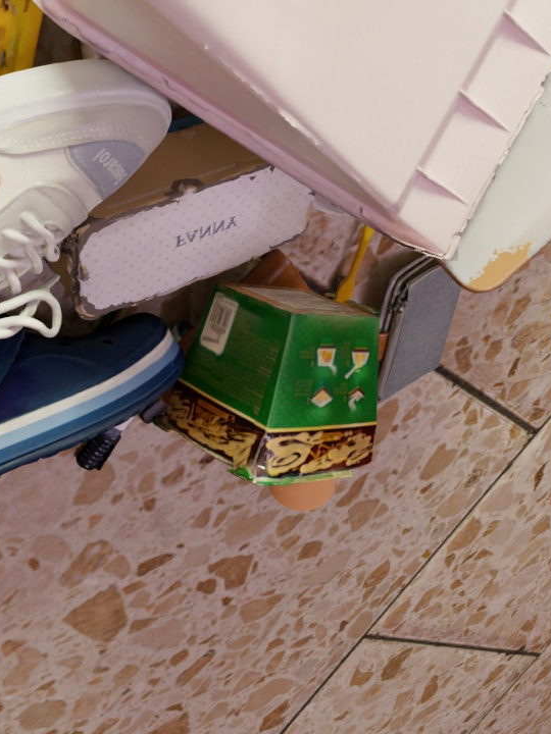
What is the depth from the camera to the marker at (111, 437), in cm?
66.9
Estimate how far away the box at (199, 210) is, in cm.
55.9
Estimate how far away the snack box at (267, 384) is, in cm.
60.7
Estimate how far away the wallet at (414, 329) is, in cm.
80.0
